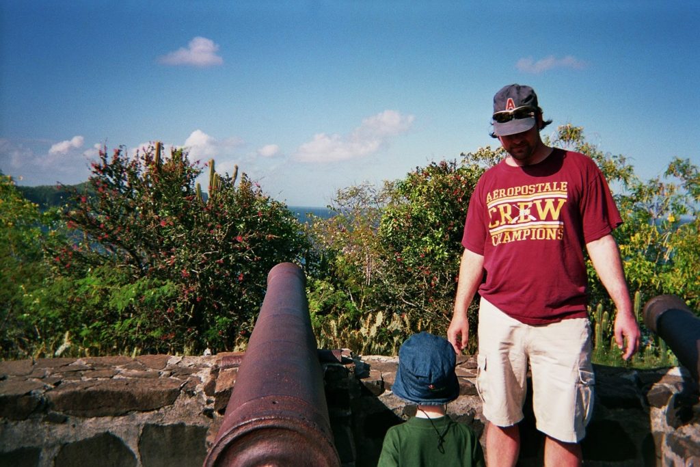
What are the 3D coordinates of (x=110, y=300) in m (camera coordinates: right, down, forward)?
(-2.51, 0.70, 5.47)

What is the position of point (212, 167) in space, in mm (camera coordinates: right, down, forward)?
(-1937, -932, 7340)

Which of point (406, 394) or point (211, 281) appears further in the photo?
point (211, 281)

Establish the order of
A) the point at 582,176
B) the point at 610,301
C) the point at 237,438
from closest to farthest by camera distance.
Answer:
1. the point at 237,438
2. the point at 582,176
3. the point at 610,301

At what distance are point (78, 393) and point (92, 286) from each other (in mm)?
2759

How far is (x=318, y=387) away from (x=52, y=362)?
259 cm

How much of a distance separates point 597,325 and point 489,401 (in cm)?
352

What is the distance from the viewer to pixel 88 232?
20.1 feet

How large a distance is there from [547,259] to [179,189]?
4997mm

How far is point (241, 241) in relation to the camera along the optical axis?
6.26 metres

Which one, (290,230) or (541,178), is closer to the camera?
(541,178)

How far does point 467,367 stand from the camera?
343 cm

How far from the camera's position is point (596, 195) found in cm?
242

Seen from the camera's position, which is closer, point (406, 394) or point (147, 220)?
point (406, 394)

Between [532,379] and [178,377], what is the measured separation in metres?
2.12

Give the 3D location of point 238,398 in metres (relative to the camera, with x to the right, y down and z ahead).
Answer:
(-0.36, 0.53, 1.67)

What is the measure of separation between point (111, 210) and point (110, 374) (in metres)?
3.30

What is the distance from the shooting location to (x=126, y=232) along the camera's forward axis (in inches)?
239

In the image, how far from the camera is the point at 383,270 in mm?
6953

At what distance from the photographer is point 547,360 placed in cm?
247

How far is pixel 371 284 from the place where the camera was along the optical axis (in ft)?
23.8

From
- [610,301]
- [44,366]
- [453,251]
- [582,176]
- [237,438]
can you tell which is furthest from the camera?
[610,301]

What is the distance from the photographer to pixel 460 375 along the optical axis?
3.26 metres
